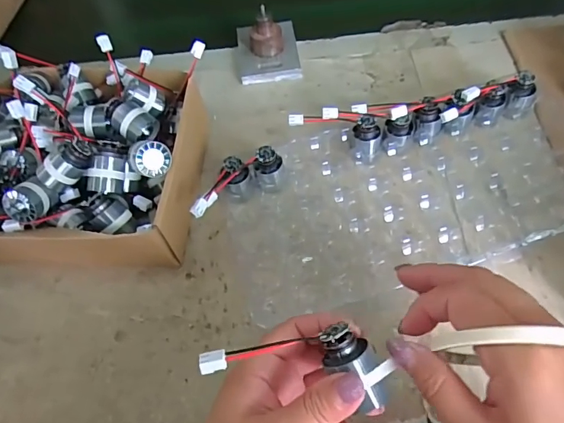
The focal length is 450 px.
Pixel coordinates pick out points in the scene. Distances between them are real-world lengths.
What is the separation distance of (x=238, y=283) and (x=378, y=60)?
0.316 meters

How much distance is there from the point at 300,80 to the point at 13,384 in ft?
1.331

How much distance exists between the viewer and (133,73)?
44.7 cm

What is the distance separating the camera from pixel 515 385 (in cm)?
19.2

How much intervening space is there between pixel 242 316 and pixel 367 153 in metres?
0.195

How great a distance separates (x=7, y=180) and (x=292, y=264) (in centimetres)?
25.1

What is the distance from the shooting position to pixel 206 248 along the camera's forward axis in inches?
16.05

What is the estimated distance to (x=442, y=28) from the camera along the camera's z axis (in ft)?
1.789

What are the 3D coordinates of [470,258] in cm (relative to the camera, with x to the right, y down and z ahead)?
(15.9, 4.0, 37.7)

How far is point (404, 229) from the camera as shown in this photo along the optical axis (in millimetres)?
399

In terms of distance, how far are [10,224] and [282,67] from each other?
0.324 meters

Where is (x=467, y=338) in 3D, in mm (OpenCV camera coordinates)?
(88, 60, 211)

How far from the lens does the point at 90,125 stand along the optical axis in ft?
1.272

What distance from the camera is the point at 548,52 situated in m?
0.496

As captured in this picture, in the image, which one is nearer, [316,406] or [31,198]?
[316,406]

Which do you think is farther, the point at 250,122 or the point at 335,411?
the point at 250,122

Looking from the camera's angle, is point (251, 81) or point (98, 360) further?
point (251, 81)

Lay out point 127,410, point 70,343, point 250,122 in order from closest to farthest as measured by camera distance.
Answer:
point 127,410, point 70,343, point 250,122

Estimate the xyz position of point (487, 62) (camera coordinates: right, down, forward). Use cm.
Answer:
(23.2, -16.8, 50.3)

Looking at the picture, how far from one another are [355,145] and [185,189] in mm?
168

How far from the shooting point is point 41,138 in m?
0.380

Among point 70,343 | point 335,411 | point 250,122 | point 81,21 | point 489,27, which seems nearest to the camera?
point 335,411

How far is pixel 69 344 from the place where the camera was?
1.210 ft
